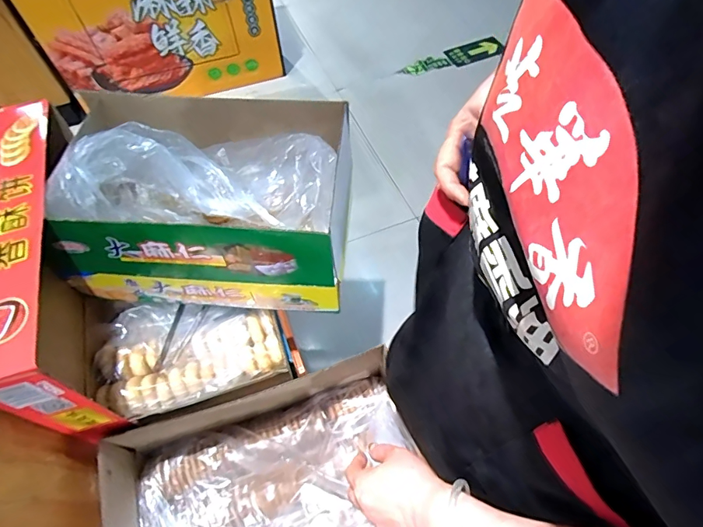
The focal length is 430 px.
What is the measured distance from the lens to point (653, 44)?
145 mm

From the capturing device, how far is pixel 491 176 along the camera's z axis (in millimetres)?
278

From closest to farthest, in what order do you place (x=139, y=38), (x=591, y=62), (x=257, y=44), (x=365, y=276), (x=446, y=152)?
(x=591, y=62) < (x=446, y=152) < (x=365, y=276) < (x=139, y=38) < (x=257, y=44)

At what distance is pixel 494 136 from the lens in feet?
0.776

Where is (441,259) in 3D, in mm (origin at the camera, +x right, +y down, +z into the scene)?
(93, -4, 448)

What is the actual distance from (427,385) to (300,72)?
1.868 meters

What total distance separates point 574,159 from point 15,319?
0.606m

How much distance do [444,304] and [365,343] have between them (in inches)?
37.42

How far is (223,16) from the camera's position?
5.475ft

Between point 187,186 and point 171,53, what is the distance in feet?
4.032

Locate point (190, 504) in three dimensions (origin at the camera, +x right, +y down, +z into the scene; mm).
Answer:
(-285, 425, 764)

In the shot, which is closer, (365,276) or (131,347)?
(131,347)

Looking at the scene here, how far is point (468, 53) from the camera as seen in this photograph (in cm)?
196.6

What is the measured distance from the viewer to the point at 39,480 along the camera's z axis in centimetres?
56.7

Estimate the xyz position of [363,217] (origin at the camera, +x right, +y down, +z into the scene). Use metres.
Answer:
(0.040, -0.155, 1.450)

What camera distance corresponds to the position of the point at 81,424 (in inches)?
25.24

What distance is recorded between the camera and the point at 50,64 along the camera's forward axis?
1.517 metres

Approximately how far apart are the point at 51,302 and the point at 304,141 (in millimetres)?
500

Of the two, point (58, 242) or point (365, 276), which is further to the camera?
point (365, 276)

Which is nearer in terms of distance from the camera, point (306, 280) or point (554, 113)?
point (554, 113)

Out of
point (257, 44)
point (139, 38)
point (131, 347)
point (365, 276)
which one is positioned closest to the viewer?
point (131, 347)

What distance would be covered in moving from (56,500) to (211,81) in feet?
5.461

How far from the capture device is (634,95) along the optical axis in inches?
6.11
